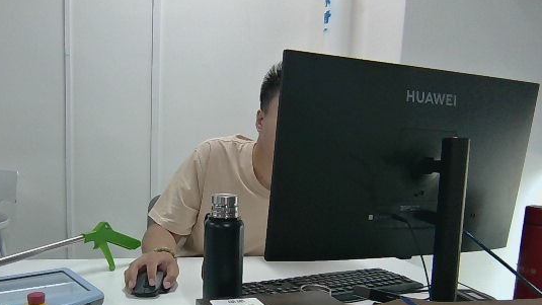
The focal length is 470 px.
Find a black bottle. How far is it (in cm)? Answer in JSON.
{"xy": [223, 224], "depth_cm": 77.7}
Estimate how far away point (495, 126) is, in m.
0.82
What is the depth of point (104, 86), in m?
2.23
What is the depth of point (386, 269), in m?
1.17
